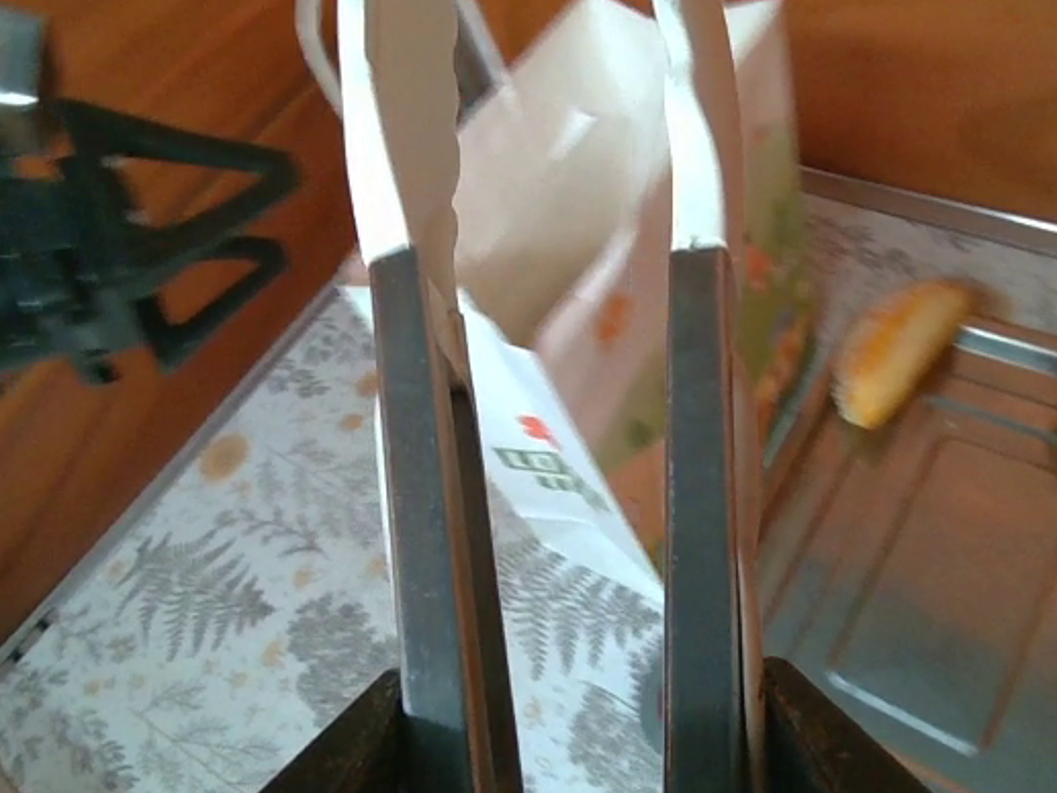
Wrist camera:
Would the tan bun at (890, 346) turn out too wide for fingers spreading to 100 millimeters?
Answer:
No
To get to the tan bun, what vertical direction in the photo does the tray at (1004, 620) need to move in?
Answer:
up
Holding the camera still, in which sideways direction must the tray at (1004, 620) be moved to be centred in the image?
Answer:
left
